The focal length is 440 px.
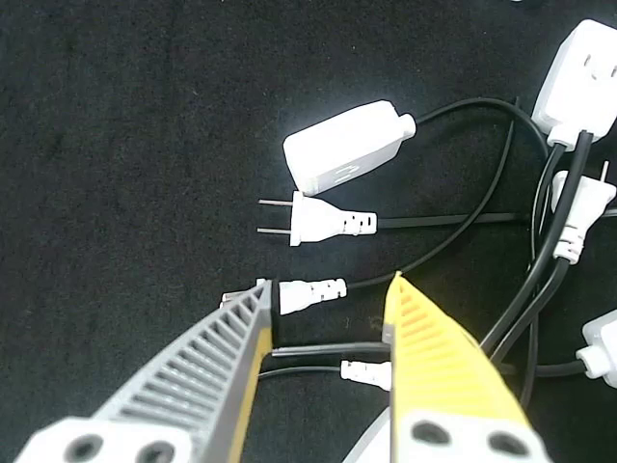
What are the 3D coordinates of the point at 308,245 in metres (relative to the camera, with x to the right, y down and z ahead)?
(0.005, 0.009, 0.199)

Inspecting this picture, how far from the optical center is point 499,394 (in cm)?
8.5

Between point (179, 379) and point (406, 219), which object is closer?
point (179, 379)

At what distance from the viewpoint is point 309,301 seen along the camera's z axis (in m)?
0.185

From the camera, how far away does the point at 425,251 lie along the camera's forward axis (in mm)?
197

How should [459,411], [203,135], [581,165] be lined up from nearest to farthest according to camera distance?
[459,411] → [581,165] → [203,135]

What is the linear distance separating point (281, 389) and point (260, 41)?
16.5 centimetres

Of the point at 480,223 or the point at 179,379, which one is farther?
the point at 480,223

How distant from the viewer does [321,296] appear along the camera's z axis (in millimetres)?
185

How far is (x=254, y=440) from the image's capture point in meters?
0.185

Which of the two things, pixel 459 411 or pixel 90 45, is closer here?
pixel 459 411

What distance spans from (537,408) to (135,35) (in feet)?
0.832

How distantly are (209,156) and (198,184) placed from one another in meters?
0.015

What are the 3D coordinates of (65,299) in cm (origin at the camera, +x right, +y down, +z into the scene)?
(-10.6, 3.3, 20.0)

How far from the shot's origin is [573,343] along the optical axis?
7.37 inches

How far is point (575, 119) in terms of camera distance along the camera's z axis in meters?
0.186

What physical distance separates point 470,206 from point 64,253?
18.8 cm

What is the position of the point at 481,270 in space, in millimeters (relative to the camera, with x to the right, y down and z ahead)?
(81, 20, 194)

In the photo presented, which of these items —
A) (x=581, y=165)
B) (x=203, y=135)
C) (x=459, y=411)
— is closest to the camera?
(x=459, y=411)

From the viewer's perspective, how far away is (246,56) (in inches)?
8.58

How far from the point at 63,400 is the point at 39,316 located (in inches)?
1.53

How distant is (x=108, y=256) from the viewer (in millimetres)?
203

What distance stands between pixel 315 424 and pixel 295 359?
0.028 metres
